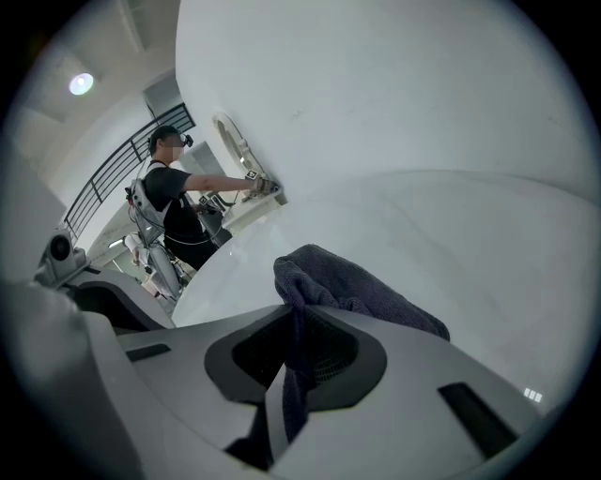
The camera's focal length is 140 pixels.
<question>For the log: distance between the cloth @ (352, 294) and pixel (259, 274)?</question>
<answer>approx. 16.7 centimetres</answer>
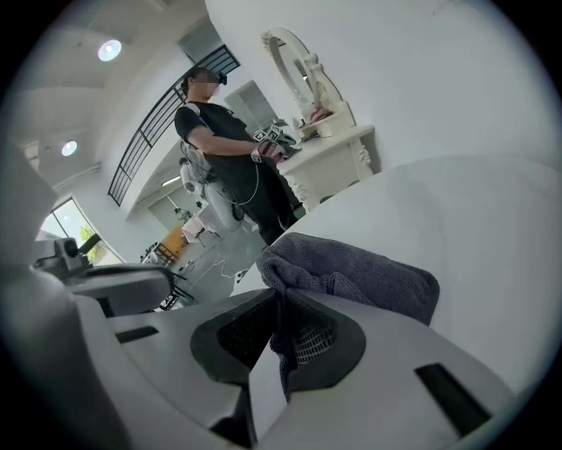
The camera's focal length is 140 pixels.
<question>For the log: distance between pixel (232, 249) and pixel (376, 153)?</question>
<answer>approx. 210.6 centimetres</answer>
